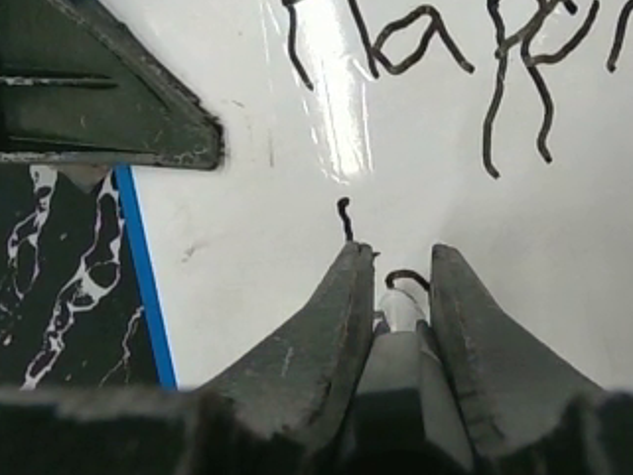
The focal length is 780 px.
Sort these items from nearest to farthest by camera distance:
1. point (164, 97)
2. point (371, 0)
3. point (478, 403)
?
1. point (478, 403)
2. point (371, 0)
3. point (164, 97)

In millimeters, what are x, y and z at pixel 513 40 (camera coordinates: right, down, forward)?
(48, -48, 182)

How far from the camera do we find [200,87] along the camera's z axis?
22.2 centimetres

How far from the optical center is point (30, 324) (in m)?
0.385

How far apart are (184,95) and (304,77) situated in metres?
0.036

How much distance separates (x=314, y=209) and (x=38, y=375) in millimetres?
207

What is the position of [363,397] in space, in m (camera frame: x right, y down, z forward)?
(0.005, 0.017, 0.084)

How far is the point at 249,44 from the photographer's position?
212 mm

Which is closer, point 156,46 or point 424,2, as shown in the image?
point 424,2

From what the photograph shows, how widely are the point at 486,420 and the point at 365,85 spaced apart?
143 millimetres

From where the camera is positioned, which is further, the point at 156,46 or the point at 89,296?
the point at 89,296

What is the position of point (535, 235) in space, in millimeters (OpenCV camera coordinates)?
(57, 0, 197)

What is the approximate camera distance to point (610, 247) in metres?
0.189

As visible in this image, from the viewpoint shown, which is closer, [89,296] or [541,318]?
[541,318]

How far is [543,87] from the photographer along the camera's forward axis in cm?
18.3

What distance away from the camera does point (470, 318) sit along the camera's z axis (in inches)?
4.15

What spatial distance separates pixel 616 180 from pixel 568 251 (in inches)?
0.89

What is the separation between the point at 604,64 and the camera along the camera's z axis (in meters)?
0.176

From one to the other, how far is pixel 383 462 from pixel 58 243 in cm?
35.3

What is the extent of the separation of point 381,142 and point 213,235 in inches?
2.47

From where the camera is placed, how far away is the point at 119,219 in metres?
0.382

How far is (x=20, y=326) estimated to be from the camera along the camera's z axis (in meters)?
0.387

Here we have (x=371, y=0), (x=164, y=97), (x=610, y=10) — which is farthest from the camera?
(x=164, y=97)
